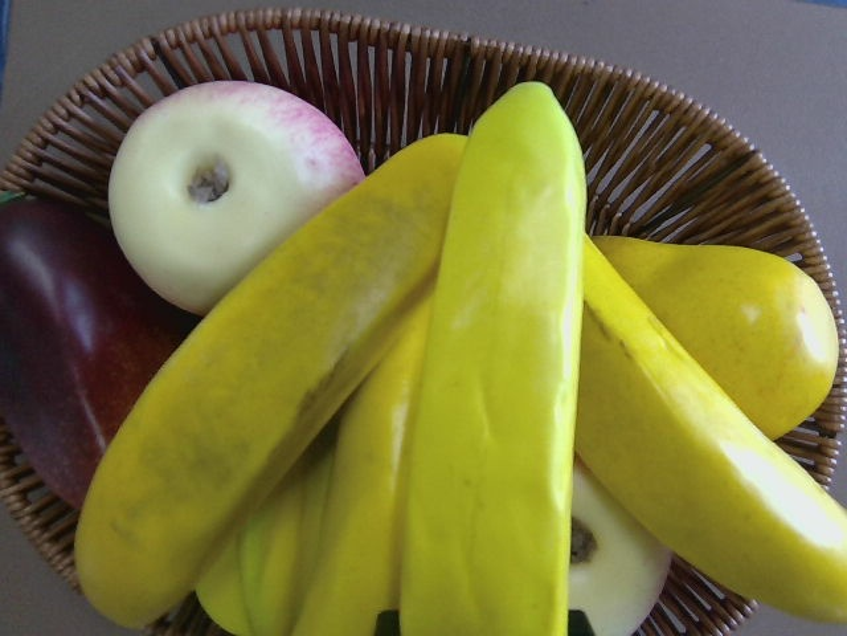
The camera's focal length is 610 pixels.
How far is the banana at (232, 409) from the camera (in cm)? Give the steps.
Actual size ≈ 15.3 cm
Edges: (85, 592), (454, 135)
Size in the image = √((454 − 85)² + (592 − 135)²) = 587 px
Depth = focal length × actual size / size in the image = 610 × 15.3 / 587 = 15.9 cm
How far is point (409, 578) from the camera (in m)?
0.124
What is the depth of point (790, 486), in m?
0.157
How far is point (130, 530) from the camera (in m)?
0.149
